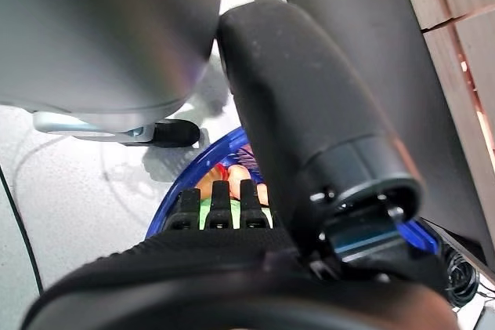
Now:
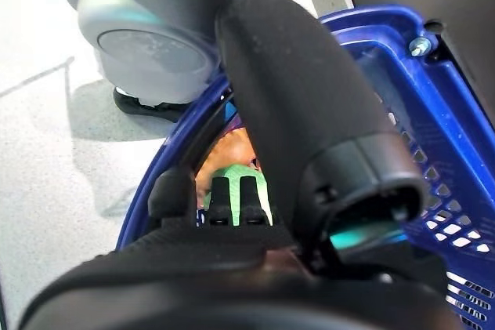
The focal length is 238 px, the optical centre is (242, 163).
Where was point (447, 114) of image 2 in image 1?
hidden
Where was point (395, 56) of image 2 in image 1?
hidden
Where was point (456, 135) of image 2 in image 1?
hidden
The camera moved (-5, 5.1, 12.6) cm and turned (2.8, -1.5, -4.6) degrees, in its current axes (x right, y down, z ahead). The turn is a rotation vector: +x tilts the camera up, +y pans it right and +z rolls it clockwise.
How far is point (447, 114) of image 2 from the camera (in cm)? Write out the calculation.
Match in image 1: hidden, so can't triangulate
Estimated depth ~ 17.9 cm
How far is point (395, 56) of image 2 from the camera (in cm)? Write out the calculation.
Match in image 1: hidden, so can't triangulate
Estimated depth ~ 16.8 cm
